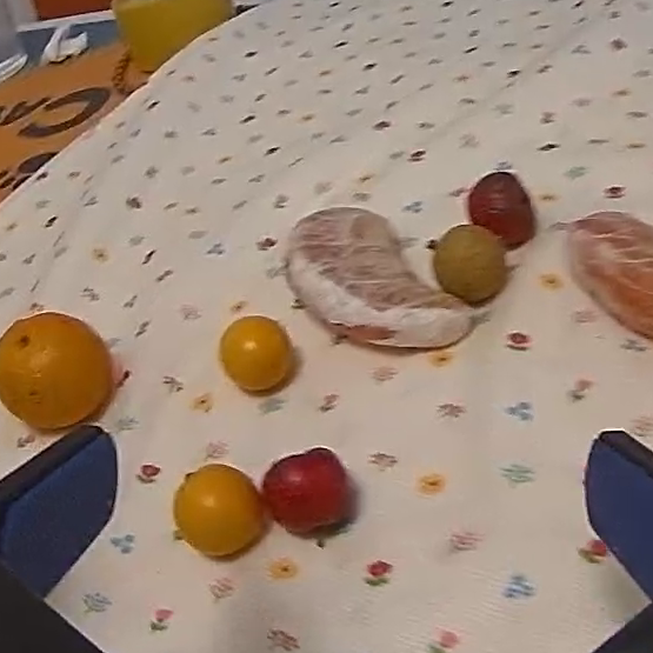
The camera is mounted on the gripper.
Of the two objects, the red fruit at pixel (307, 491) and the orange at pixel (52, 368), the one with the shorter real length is the red fruit.
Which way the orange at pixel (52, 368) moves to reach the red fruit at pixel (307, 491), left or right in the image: right.
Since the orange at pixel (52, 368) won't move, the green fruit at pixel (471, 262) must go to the left in the image to meet it.
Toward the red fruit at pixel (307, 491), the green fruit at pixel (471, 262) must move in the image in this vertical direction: down.
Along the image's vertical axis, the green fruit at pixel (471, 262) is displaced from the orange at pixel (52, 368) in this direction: up.
